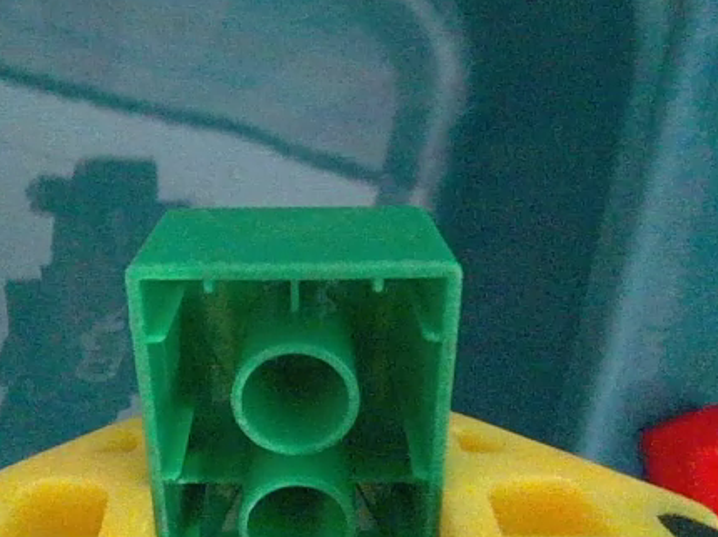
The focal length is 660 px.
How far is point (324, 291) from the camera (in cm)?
7.6
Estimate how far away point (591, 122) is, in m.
0.148
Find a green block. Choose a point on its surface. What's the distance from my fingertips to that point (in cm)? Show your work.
Where the fingertips would meet: at (298, 448), depth: about 9.3 cm
Green block: at (296, 331), depth: about 6.7 cm
Forward = object depth - fingertip depth = 6.7 - 9.3 = -2.6 cm
Right of the fingertips: about 0.0 cm
Down from the fingertips: about -2.2 cm
Straight-line distance = sqrt(forward^2 + right^2 + down^2) = sqrt((-2.6)^2 + 0.0^2 + (-2.2)^2) = 3.4 cm
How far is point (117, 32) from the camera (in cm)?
17.0
